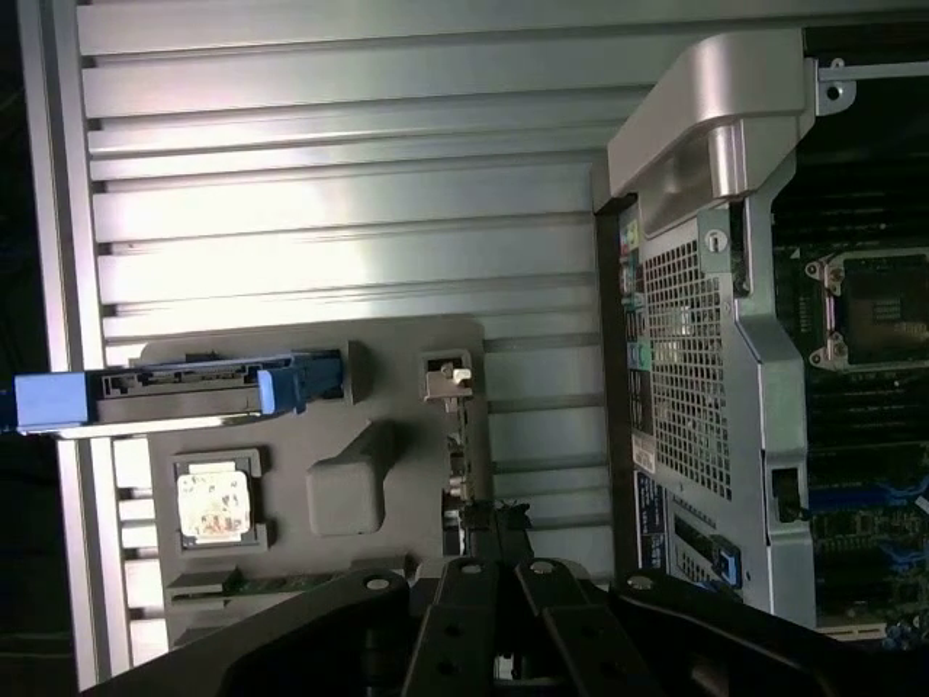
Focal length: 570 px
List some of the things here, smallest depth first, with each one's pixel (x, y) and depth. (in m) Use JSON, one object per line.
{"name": "CPU processor chip", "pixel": [218, 506], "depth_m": 0.351}
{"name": "gray foam tray", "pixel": [391, 352], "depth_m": 0.368}

